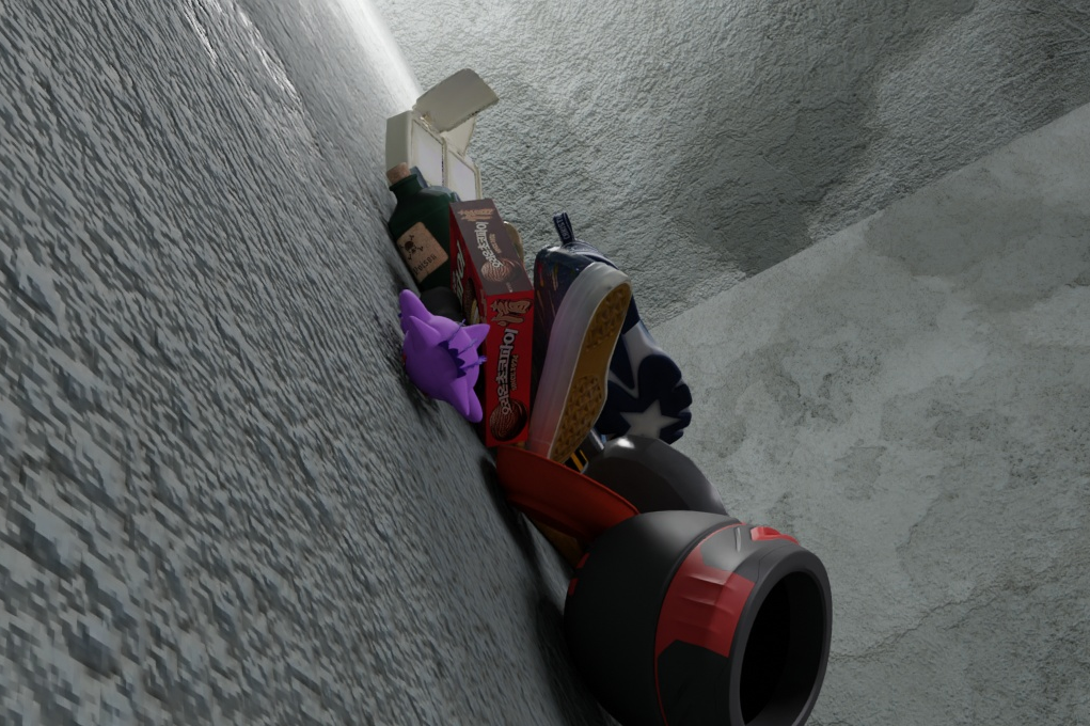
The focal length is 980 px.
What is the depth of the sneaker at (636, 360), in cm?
102.0
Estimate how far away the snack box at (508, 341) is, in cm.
80.2
